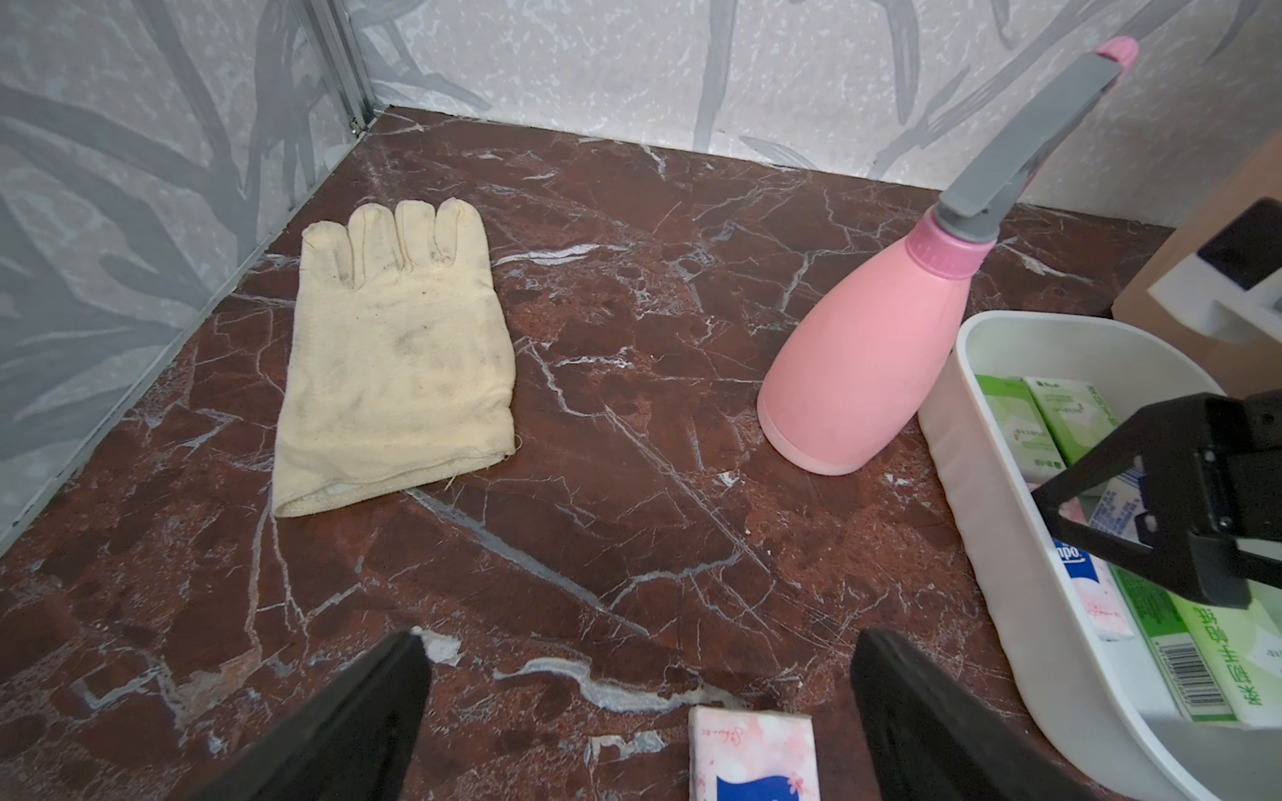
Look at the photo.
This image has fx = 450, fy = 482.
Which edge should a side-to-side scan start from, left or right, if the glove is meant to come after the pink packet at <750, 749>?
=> right
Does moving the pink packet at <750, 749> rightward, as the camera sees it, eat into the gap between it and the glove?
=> no
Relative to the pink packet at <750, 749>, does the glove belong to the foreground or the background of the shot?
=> the background
